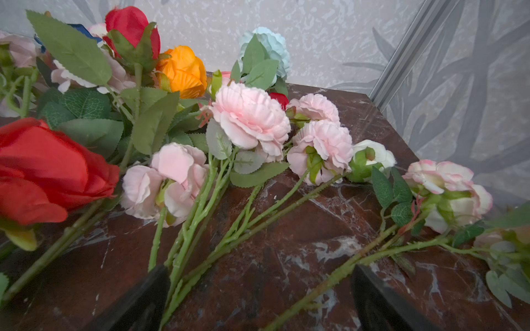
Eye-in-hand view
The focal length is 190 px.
Would you need to subtract from the red rose at pixel (54, 176)'s x-coordinate to reach the centre's x?
=> No
If the arm picks up objects in order from the right of the image to the left, which does it grab first, the red rose at pixel (54, 176) or the pink bloom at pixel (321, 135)?
=> The pink bloom
Would the lens need a shorter focus distance for the red rose at pixel (54, 176) than for the pink bloom?
=> Yes
Judging sizes from this photo as if everything were the same distance away, would you underestimate or overestimate the size of the pink bloom relative to the red rose at pixel (54, 176)?
=> Underestimate
